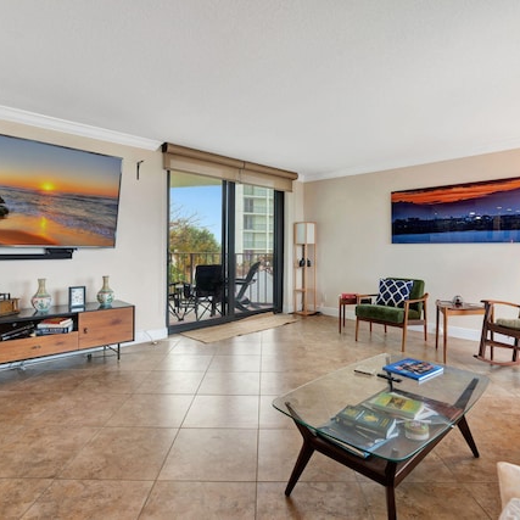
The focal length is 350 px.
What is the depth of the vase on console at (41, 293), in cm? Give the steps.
Edge pixels: (41, 278), (41, 313)
Real size ≈ 31.2 cm
Size in pixels = 313 − 278 = 35 px
Depth = focal length × real size ÷ size in pixels = 350 × 31.2 ÷ 35 = 312.0 cm
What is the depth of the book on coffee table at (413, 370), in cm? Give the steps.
Edge pixels: (382, 368), (443, 370)
Real size ≈ 37.4 cm
Size in pixels = √((443 − 382)² + (370 − 368)²) = 61 px
Depth = focal length × real size ÷ size in pixels = 350 × 37.4 ÷ 61 = 214.6 cm
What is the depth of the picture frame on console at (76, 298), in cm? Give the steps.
Edge pixels: (77, 285), (77, 310)
Real size ≈ 23.6 cm
Size in pixels = 310 − 285 = 25 px
Depth = focal length × real size ÷ size in pixels = 350 × 23.6 ÷ 25 = 330.4 cm
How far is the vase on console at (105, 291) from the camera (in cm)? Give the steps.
Edge pixels: (105, 275), (104, 308)
Real size ≈ 32.5 cm
Size in pixels = √((105 − 104)² + (308 − 275)²) = 33 px
Depth = focal length × real size ÷ size in pixels = 350 × 32.5 ÷ 33 = 344.7 cm
